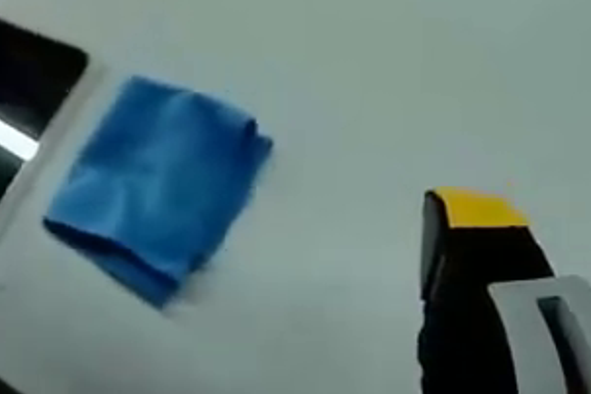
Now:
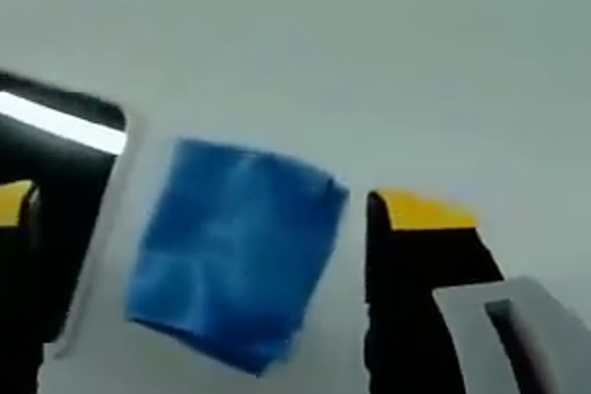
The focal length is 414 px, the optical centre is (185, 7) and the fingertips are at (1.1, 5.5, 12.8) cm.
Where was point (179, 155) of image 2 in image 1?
[126, 88]
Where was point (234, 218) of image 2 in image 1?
[162, 146]
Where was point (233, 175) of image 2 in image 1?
[167, 108]
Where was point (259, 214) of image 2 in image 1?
[183, 144]
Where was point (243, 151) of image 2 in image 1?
[180, 90]
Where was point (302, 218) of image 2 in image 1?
[220, 153]
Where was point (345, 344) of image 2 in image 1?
[255, 289]
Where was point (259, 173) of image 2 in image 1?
[189, 108]
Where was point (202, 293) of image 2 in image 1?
[120, 209]
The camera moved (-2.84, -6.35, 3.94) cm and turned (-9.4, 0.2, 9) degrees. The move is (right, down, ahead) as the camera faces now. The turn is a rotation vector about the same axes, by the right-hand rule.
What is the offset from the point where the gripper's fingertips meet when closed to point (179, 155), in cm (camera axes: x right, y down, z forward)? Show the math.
In image 1: (126, 88)
Lens distortion: small
Corrected for the turn = (126, 88) rotated by (9.4, -0.2, -9) degrees = (134, 27)
Disparity in y = 27 − 155 = -128 px
Pixels from centre = 27 − 7 = 20 px
Depth = (focal length × move down − pixels from centre × move ahead) / disparity = (414 × (-6.35) − 20 × 3.94) / (-128) = (-2628.9 − 78.8) / (-128) = -2707.7 / (-128) = 21.2 cm
Right of the camera ≈ -0.4 cm
Down from the camera ≈ 7.9 cm
Offset = (right, down, depth) − fingertips = (-0.4, 7.9, 21.2) − (1.1, 5.5, 12.8) = (-1.5, 2.4, 8.4) cm
Would closing now pinch that exact spot? no
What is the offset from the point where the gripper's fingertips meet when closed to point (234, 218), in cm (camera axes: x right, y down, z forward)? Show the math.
In image 1: (162, 146)
Lens distortion: too large to triangulate
Depth by eye ≈ 18.2 cm
Right of the camera ≈ 2.4 cm
Down from the camera ≈ 10.2 cm
Offset = (right, down, depth) − fingertips = (2.4, 10.2, 18.2) − (1.1, 5.5, 12.8) = (1.3, 4.7, 5.4) cm
Would closing now pinch that exact spot? no
